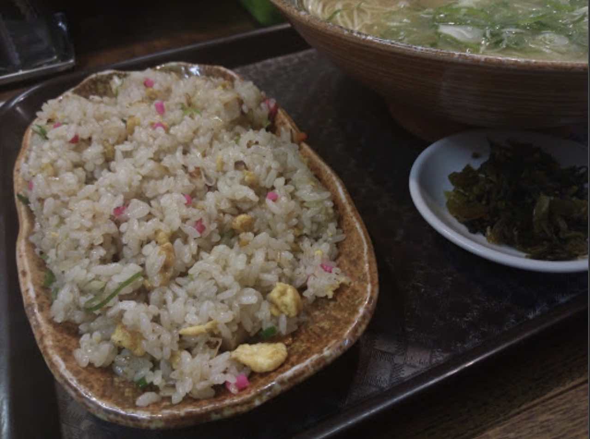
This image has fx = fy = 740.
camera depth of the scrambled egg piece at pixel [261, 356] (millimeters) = 304
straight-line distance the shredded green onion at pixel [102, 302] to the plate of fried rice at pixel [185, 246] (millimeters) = 45
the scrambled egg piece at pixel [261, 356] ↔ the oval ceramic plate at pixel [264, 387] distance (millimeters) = 16
